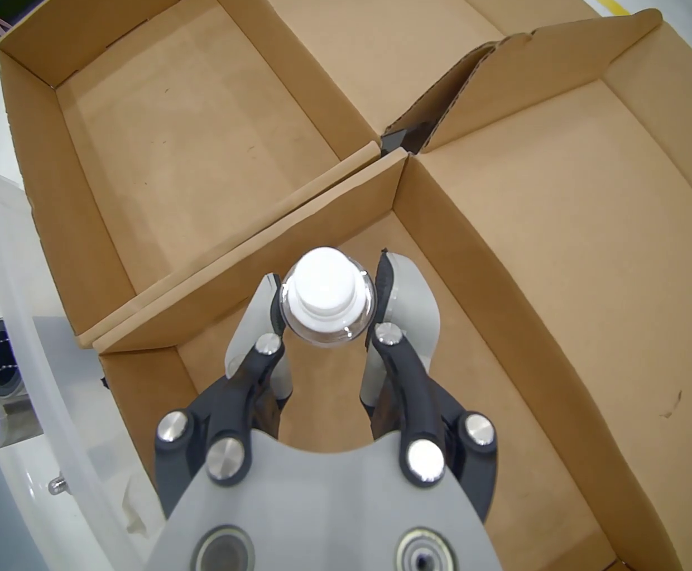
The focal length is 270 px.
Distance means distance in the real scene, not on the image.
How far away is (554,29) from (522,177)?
0.072 meters

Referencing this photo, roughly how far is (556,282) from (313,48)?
7.73 inches

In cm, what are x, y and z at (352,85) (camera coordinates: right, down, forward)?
(0.3, -12.0, 15.1)

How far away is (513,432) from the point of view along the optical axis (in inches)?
7.29

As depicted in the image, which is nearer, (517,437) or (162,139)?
(517,437)

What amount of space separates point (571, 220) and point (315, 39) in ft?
0.628

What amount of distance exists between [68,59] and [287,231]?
340 millimetres

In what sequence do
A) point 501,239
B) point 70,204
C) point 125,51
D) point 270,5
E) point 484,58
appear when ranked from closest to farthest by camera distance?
point 484,58 → point 501,239 → point 270,5 → point 70,204 → point 125,51

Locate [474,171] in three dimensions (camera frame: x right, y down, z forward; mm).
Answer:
(71, -63, 145)

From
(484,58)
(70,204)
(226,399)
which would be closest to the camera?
(226,399)

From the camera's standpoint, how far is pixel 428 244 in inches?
7.42

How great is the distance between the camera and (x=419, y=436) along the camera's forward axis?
63 mm

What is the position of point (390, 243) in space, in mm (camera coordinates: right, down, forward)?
(33, -33, 204)

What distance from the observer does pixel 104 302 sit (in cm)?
17.6

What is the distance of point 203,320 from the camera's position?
0.188m

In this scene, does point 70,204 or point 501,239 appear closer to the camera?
point 501,239

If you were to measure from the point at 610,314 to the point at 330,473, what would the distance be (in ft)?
0.547

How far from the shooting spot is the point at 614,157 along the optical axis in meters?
0.168

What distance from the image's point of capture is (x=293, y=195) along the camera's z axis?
14.5 centimetres

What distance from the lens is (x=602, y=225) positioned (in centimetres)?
15.0

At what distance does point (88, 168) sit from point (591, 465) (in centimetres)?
45.5

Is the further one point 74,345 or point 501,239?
point 74,345

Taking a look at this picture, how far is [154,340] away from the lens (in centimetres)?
17.2
